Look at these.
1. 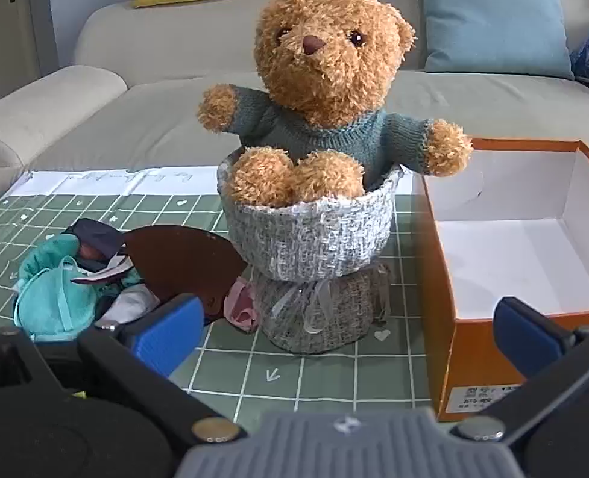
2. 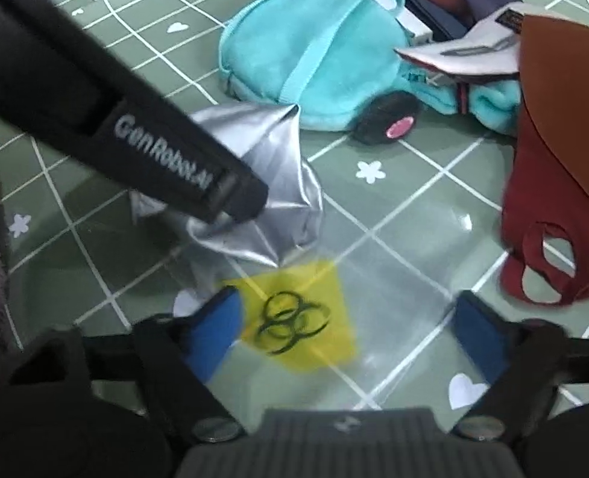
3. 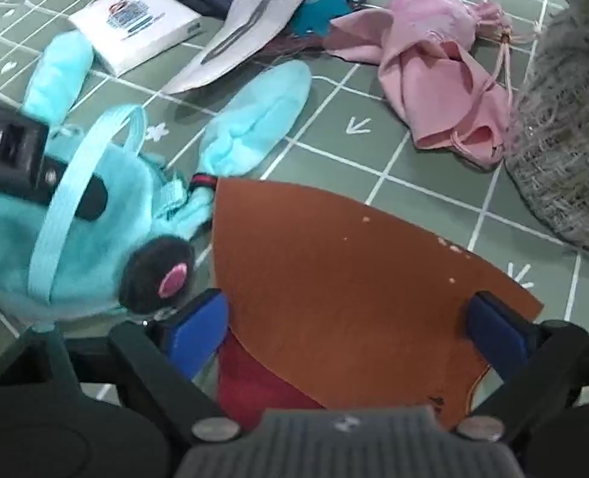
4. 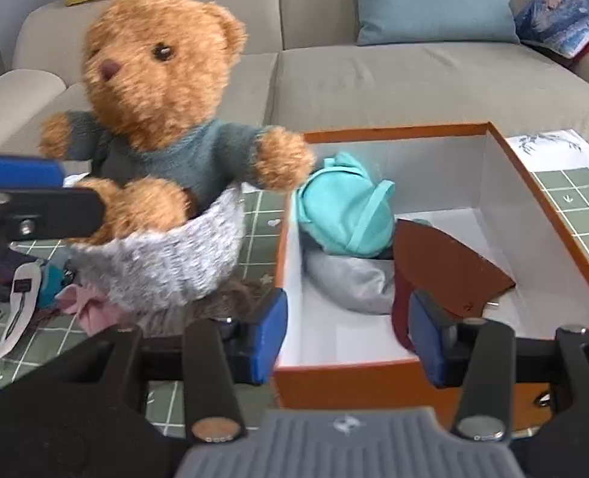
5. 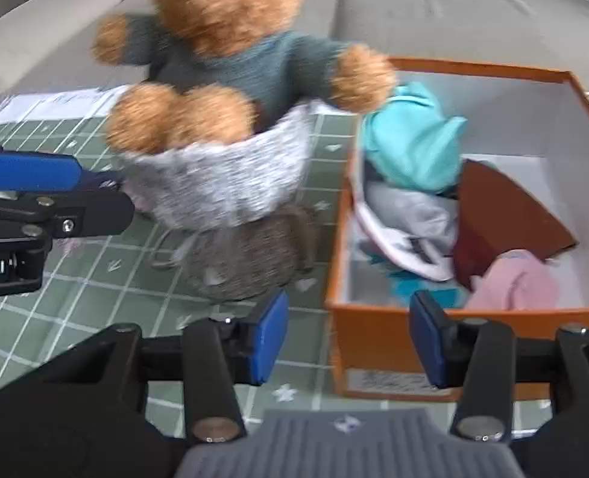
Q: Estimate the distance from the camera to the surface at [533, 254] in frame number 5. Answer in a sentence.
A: The surface at [533, 254] in frame number 5 appears at a camera distance of 34.8 centimetres.
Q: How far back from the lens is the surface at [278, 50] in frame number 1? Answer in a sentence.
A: The camera is separated from the surface at [278, 50] in frame number 1 by 29.3 centimetres.
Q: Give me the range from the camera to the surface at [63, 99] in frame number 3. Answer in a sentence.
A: The camera sees the surface at [63, 99] in frame number 3 at a depth of 23.4 centimetres.
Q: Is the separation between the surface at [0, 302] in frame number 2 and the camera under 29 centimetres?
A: Yes.
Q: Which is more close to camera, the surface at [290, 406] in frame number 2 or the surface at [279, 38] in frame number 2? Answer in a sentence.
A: Between the surface at [290, 406] in frame number 2 and the surface at [279, 38] in frame number 2, the lens is nearest to the surface at [290, 406] in frame number 2.
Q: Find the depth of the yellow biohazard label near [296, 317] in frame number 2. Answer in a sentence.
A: The distance from the camera to the yellow biohazard label near [296, 317] in frame number 2 is 16.3 centimetres.
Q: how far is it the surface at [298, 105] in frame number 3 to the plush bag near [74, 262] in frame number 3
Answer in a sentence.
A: The distance of the surface at [298, 105] in frame number 3 from the plush bag near [74, 262] in frame number 3 is about 12.1 centimetres.
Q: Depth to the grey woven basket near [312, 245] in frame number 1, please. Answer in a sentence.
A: In camera coordinates, the grey woven basket near [312, 245] in frame number 1 has a depth of 30.9 centimetres.
